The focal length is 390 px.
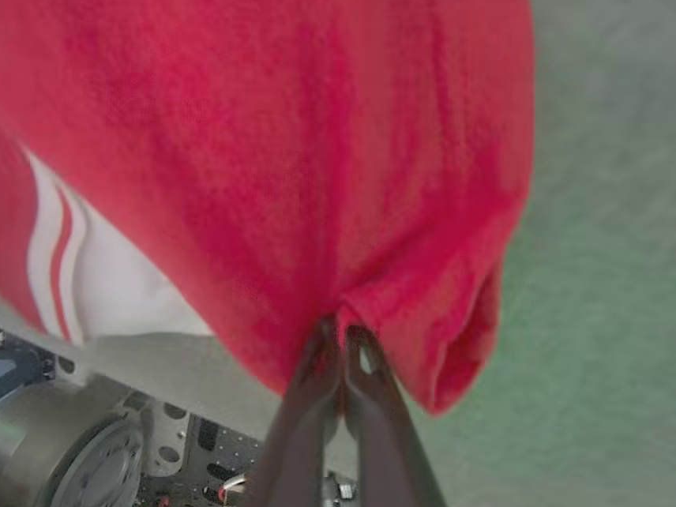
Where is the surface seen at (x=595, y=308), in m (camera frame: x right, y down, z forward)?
(0.070, 0.015, 0.106)

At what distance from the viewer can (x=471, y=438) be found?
0.135 metres

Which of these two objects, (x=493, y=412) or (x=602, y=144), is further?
(x=493, y=412)

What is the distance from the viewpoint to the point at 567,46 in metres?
0.085

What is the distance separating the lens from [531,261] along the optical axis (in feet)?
0.348

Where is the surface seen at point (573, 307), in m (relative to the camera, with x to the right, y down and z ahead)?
(0.065, 0.015, 0.108)

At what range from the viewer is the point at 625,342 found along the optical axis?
4.26 inches

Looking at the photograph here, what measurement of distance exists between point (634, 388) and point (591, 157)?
0.233 ft

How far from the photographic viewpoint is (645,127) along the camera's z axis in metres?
0.087

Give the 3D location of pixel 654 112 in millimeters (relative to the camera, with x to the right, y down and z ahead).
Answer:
(71, -32, 86)

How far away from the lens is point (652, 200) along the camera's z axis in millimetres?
93

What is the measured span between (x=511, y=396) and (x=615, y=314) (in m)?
0.040

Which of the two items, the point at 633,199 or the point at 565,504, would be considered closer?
the point at 633,199

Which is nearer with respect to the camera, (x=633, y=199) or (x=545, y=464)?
(x=633, y=199)

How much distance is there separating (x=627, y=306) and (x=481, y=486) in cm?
8.3

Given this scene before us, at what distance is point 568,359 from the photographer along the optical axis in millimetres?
114

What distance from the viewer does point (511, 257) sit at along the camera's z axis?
0.107 m

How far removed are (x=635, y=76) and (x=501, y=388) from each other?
9.3 centimetres

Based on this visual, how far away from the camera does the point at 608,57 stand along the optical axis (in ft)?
0.275

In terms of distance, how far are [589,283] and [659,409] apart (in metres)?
0.049

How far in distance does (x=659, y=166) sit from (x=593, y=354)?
54mm
